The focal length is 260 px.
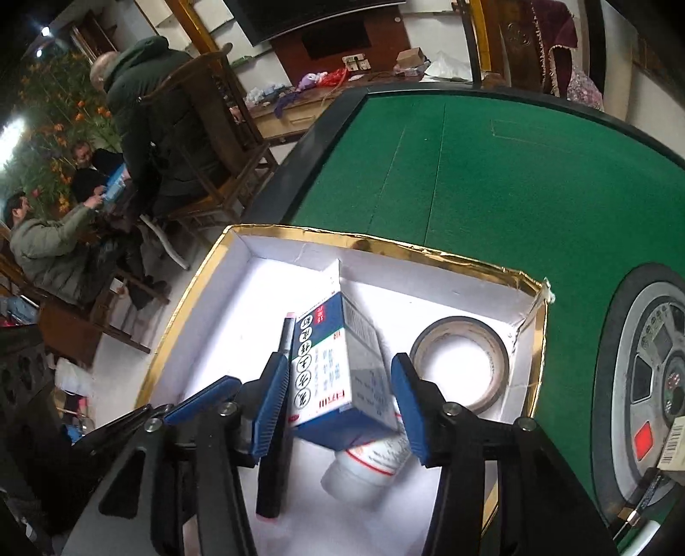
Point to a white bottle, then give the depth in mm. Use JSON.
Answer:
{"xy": [364, 471], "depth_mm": 100}

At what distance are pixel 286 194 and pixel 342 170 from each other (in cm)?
6.8

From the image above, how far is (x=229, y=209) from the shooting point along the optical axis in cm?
85.5

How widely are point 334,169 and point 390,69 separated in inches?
72.82

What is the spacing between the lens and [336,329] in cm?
12.6

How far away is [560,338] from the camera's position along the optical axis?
0.417 feet

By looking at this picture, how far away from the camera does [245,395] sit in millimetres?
88

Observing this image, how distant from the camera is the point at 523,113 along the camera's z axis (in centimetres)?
23.4

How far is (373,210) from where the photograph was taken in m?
0.23

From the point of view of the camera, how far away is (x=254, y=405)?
0.08 metres

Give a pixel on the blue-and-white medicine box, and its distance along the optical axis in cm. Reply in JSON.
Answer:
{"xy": [338, 368], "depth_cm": 10.8}

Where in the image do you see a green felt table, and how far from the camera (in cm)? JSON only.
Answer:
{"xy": [514, 171], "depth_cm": 19.8}

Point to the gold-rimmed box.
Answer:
[385, 244]

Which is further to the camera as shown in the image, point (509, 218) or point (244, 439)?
point (509, 218)

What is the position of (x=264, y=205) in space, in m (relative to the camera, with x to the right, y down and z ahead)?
(-0.081, -0.096, 0.271)

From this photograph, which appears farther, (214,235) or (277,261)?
(214,235)

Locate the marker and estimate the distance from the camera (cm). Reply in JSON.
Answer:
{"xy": [274, 471], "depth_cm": 13.2}

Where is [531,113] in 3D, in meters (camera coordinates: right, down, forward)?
(0.270, -0.253, 0.232)

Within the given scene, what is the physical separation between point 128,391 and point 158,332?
1.697 feet

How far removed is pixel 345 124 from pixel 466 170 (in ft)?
0.62

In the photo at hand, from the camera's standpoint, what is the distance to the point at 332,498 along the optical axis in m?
0.12

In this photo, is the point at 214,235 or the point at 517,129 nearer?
the point at 517,129
